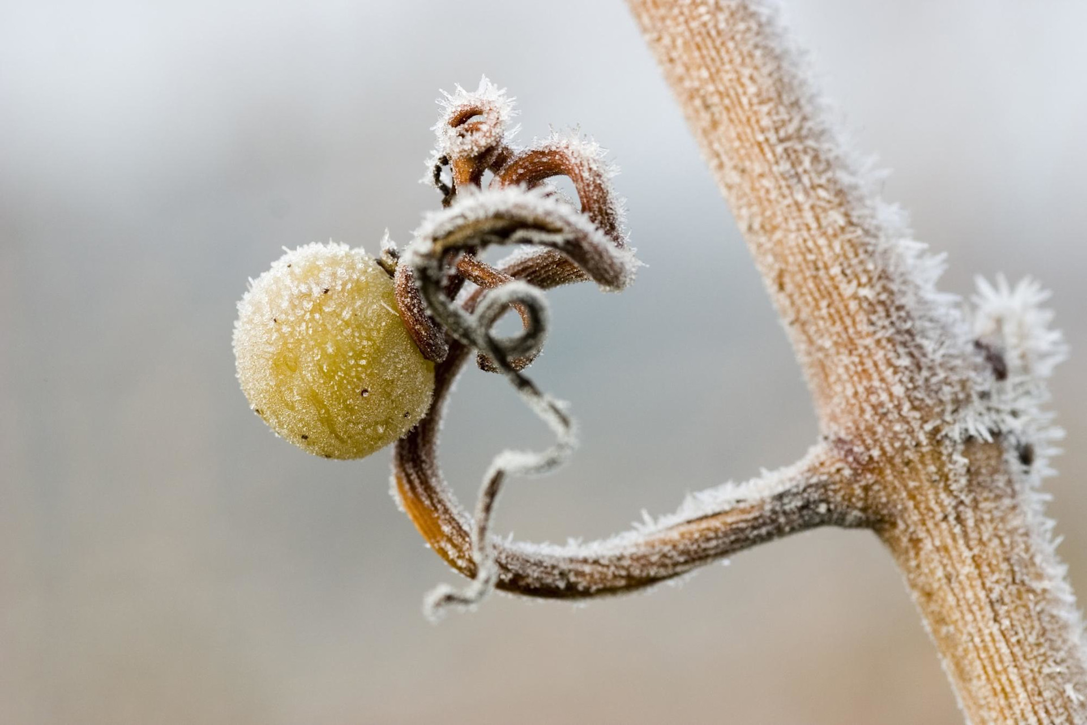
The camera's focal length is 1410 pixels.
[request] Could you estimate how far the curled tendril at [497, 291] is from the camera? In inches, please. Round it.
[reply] The z-distance from the camera to the curled tendril at [497, 291] is 3 inches.
